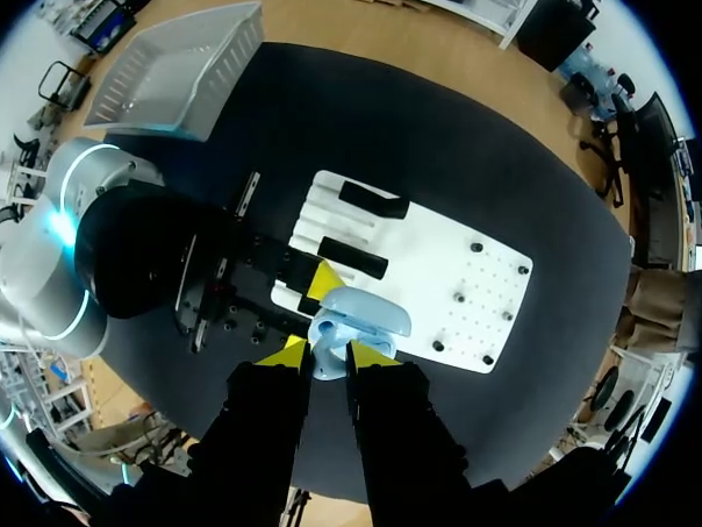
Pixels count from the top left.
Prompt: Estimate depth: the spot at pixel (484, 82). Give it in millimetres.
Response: Roughly 951 mm.

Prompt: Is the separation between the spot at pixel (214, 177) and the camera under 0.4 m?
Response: Yes.

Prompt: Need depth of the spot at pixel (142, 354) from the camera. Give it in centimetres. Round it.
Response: Roughly 28 cm.

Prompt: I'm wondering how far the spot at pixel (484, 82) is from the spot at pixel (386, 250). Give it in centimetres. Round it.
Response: Roughly 141 cm.

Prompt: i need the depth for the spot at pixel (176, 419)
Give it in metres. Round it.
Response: Roughly 0.29 m.

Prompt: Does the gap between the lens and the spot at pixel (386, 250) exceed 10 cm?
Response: Yes.

